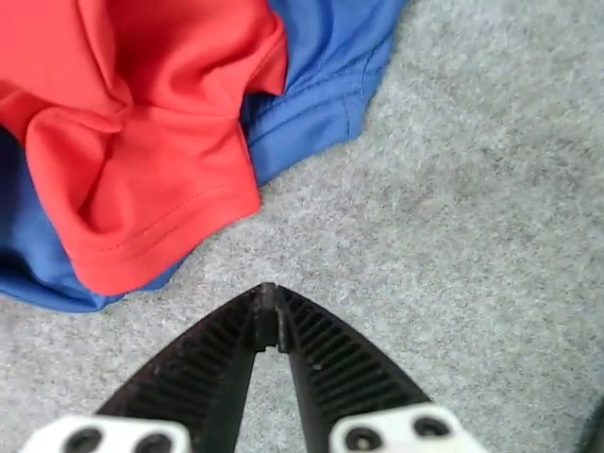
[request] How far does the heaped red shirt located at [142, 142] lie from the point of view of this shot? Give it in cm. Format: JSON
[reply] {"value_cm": 15.9}
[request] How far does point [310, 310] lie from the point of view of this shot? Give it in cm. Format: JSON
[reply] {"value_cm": 11.5}
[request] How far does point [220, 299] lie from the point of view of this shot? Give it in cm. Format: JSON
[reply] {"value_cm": 19.9}
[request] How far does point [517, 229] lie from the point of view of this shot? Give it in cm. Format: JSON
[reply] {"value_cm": 18.5}
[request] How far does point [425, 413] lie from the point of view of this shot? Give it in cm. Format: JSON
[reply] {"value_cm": 7.7}
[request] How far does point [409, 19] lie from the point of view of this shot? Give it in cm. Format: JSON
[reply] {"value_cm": 15.7}
